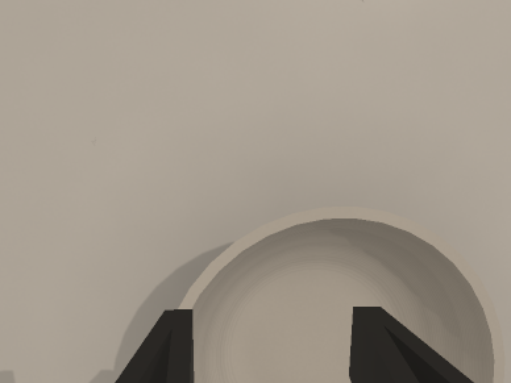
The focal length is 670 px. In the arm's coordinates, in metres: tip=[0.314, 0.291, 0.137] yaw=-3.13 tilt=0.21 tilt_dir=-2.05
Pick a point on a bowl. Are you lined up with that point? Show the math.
Bowl: pixel (298, 352)
Going straight down, the gripper lands at: (207, 232)
Offset right in the picture ≈ 0.026 m
Offset up in the picture ≈ -0.035 m
Picture right, in the arm's axes = (cos(yaw), sin(yaw)) = (cos(-3.13), sin(-3.13)) = (-1.000, -0.012)
Picture up, in the arm's axes = (-sin(yaw), cos(yaw)) = (0.012, -1.000)
Move = offset right × picture right + offset up × picture up = 0.026 × (-1.000, -0.012) + (-0.035) × (0.012, -1.000) = (-0.026, 0.035) m
Goal = tip + move = (0.314, 0.291) + (-0.026, 0.035) = (0.288, 0.326) m
Distance to move = √((-0.026)² + 0.035²) = 0.044 m
Lined up (within 0.02 m)? 0.044 ≥ 0.02, so no
